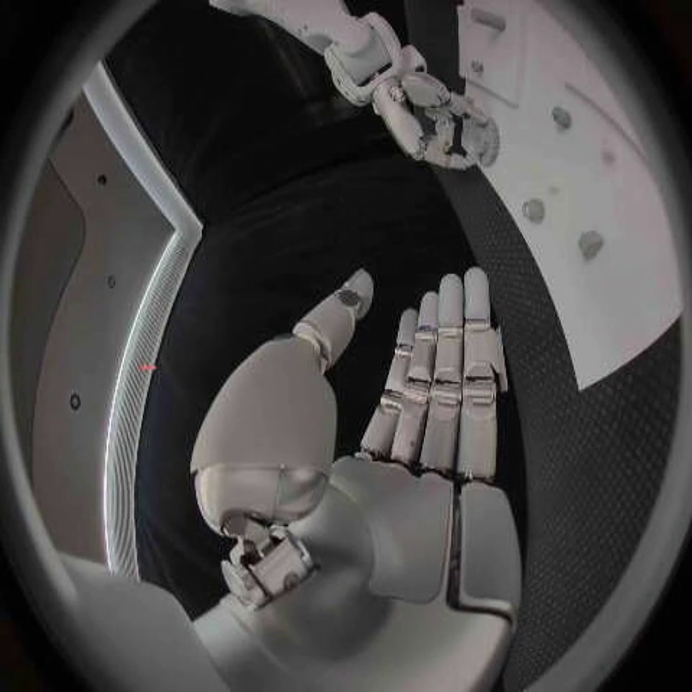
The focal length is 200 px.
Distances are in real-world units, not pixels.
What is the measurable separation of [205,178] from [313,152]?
1046 mm

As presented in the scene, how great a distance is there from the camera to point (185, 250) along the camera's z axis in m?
1.541

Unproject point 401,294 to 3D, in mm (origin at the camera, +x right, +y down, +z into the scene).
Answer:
(204, -164, 743)

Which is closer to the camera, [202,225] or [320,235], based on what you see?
[320,235]

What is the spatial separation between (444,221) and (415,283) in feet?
1.112

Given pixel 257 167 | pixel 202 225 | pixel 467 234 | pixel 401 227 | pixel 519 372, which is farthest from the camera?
pixel 202 225

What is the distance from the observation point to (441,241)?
765 millimetres

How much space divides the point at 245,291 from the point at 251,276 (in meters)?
0.093

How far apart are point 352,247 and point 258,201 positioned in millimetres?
1182

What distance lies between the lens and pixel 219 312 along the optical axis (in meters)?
1.086

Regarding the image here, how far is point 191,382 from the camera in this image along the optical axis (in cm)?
98.4

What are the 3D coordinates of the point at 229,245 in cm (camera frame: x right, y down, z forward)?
(-97.3, -66.1, 134.5)

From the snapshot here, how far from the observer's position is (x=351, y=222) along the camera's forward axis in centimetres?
96.5

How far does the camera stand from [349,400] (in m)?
0.674

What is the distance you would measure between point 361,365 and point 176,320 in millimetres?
1677

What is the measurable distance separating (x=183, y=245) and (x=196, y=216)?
0.975 feet

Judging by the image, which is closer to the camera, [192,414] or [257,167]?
[192,414]

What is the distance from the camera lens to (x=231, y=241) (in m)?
1.361

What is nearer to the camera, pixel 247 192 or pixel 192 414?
pixel 192 414

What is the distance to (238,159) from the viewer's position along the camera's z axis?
3.770 ft

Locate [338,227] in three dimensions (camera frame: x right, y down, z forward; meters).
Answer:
(-0.061, -0.518, 0.984)

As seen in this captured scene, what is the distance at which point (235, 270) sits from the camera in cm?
117.9

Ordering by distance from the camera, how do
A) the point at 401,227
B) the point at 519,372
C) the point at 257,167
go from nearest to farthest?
the point at 519,372
the point at 401,227
the point at 257,167
